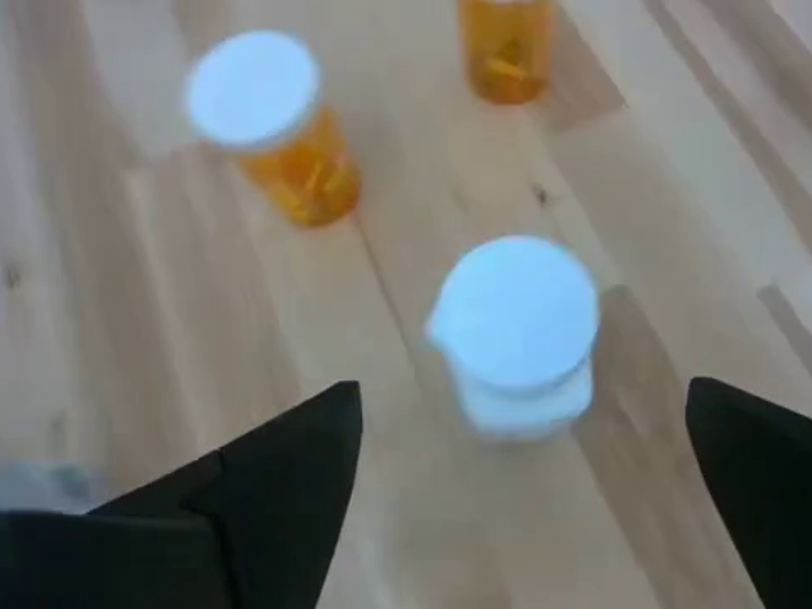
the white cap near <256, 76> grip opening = 2 inches
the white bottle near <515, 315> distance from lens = 5 inches
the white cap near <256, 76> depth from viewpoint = 7 inches
